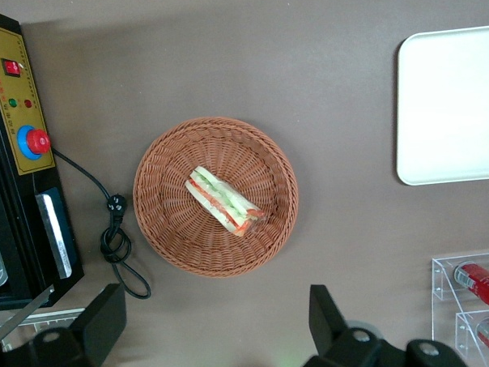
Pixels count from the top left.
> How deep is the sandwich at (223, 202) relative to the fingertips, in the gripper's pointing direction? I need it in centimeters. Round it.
~35 centimeters
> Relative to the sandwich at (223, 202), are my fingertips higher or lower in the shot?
lower
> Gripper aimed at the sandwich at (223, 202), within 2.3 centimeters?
no
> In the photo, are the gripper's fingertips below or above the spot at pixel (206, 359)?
above
